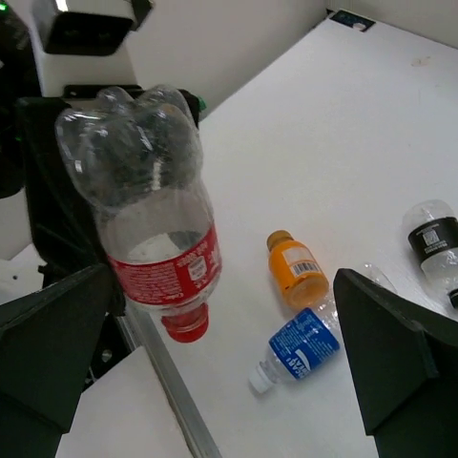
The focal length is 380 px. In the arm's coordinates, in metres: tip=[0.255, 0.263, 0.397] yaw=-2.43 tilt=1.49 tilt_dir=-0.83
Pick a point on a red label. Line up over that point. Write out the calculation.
Red label: pixel (171, 281)
Going straight down, the gripper lands at: (351, 417)
Error right in the image ≈ -0.037 m
Error up in the image ≈ 0.015 m
Image right, in the arm's axes = (cos(yaw), sin(yaw)) = (cos(-2.43), sin(-2.43)) = (-0.757, -0.653)
Image up, in the arm's axes = (-sin(yaw), cos(yaw)) = (0.653, -0.757)
Move = error right · image right + error up · image up = -0.037 · (-0.757, -0.653) + 0.015 · (0.653, -0.757) = (0.038, 0.013) m
Target = tip + move = (0.255, 0.263) + (0.038, 0.013) = (0.293, 0.276) m
Distance to move = √(0.038² + 0.013²) = 0.040 m
Lined up already (within 0.02 m)? 0.040 ≥ 0.02, so no
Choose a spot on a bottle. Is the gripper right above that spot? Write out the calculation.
Bottle: pixel (446, 255)
Going straight down, the gripper lands at: (351, 417)
Error right in the image ≈ 0.144 m
Error up in the image ≈ 0.158 m
Image right, in the arm's axes = (cos(yaw), sin(yaw)) = (cos(-2.43), sin(-2.43)) = (-0.757, -0.653)
Image up, in the arm's axes = (-sin(yaw), cos(yaw)) = (0.653, -0.757)
Move = error right · image right + error up · image up = 0.144 · (-0.757, -0.653) + 0.158 · (0.653, -0.757) = (-0.006, -0.214) m
Target = tip + move = (0.255, 0.263) + (-0.006, -0.214) = (0.249, 0.049) m
Distance to move = √((-0.006)² + (-0.214)²) = 0.214 m
Lined up (within 0.02 m)? 0.214 ≥ 0.02, so no
